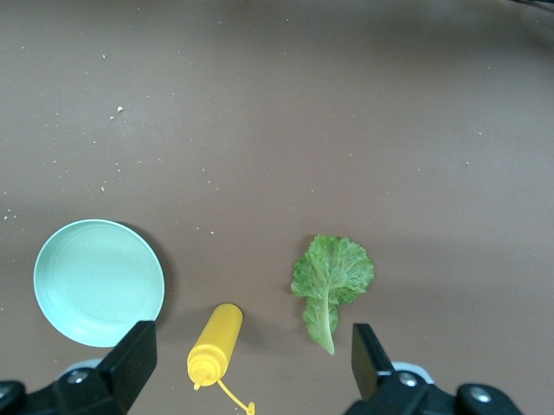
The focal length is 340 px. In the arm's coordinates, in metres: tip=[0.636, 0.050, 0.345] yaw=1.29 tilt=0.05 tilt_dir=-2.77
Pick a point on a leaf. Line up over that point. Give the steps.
Leaf: pixel (333, 272)
Where the gripper would land: (276, 230)
Offset right in the picture ≈ 0.084 m
Offset up in the picture ≈ -0.061 m
Picture right, in the arm's axes = (cos(yaw), sin(yaw)) = (cos(1.29), sin(1.29)) = (0.277, 0.961)
Picture up, in the arm's axes = (-sin(yaw), cos(yaw)) = (-0.961, 0.277)
Move = offset right · picture right + offset up · picture up = 0.084 · (0.277, 0.961) + (-0.061) · (-0.961, 0.277) = (0.082, 0.064) m
New position = tip + move = (0.636, 0.050) + (0.082, 0.064) = (0.718, 0.114) m
Distance to move = √(0.082² + 0.064²) = 0.104 m
Lined up before moving (within 0.02 m)? 0.104 ≥ 0.02, so no
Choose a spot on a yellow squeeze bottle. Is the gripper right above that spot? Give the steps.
Yellow squeeze bottle: pixel (209, 359)
Where the gripper would land: (276, 230)
Offset right in the picture ≈ -0.072 m
Offset up in the picture ≈ -0.124 m
Picture right, in the arm's axes = (cos(yaw), sin(yaw)) = (cos(1.29), sin(1.29)) = (0.277, 0.961)
Picture up, in the arm's axes = (-sin(yaw), cos(yaw)) = (-0.961, 0.277)
Move = offset right · picture right + offset up · picture up = -0.072 · (0.277, 0.961) + (-0.124) · (-0.961, 0.277) = (0.099, -0.104) m
New position = tip + move = (0.636, 0.050) + (0.099, -0.104) = (0.735, -0.054) m
Distance to move = √(0.099² + (-0.104)²) = 0.144 m
Lined up (within 0.02 m)? 0.144 ≥ 0.02, so no
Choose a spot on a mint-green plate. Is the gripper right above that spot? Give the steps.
Mint-green plate: pixel (99, 276)
Where the gripper would land: (276, 230)
Offset right in the picture ≈ -0.277 m
Offset up in the picture ≈ -0.071 m
Picture right, in the arm's axes = (cos(yaw), sin(yaw)) = (cos(1.29), sin(1.29)) = (0.277, 0.961)
Picture up, in the arm's axes = (-sin(yaw), cos(yaw)) = (-0.961, 0.277)
Move = offset right · picture right + offset up · picture up = -0.277 · (0.277, 0.961) + (-0.071) · (-0.961, 0.277) = (-0.008, -0.286) m
New position = tip + move = (0.636, 0.050) + (-0.008, -0.286) = (0.628, -0.236) m
Distance to move = √((-0.008)² + (-0.286)²) = 0.286 m
Lined up (within 0.02 m)? 0.286 ≥ 0.02, so no
